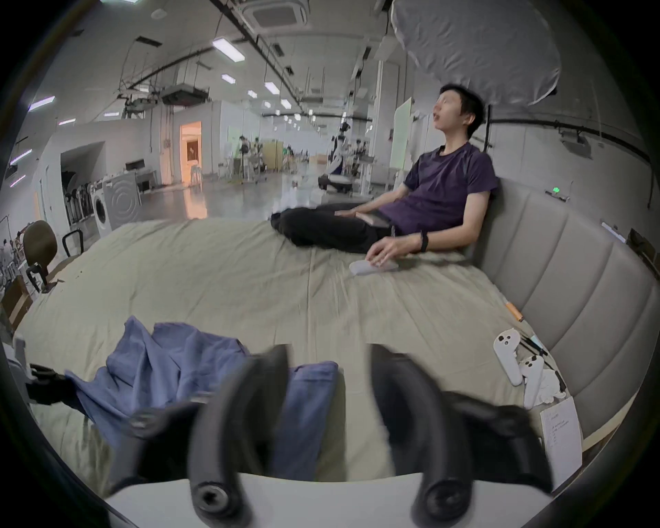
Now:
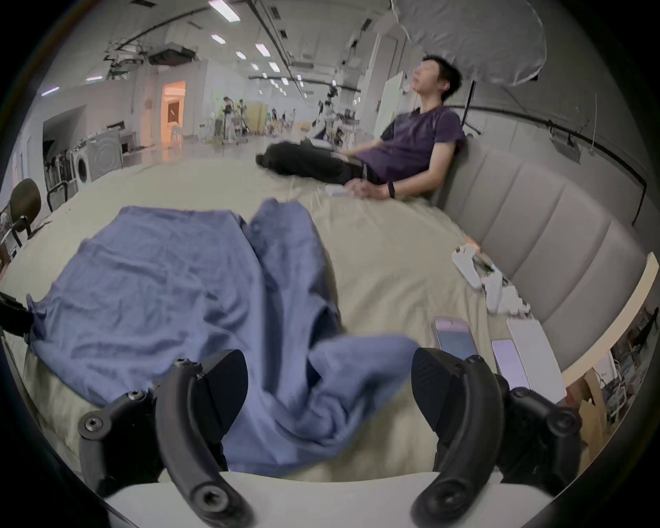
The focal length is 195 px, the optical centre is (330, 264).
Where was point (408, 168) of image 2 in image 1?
[440, 223]
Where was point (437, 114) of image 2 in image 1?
[466, 156]
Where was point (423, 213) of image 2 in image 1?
[460, 280]
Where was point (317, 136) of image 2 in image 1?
[334, 172]
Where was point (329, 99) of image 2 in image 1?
[342, 133]
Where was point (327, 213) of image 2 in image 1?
[355, 312]
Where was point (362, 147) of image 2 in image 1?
[385, 198]
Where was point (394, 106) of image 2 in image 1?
[407, 134]
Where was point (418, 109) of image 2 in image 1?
[442, 148]
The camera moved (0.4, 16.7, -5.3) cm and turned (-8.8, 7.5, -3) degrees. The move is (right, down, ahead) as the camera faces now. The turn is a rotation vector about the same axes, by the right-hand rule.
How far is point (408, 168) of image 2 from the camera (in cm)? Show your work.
In image 1: (440, 223)
Lens distortion: too large to triangulate
Depth ≈ 68.9 cm
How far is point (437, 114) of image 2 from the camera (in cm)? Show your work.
In image 1: (466, 156)
Lens distortion: too large to triangulate
Depth ≈ 54.9 cm
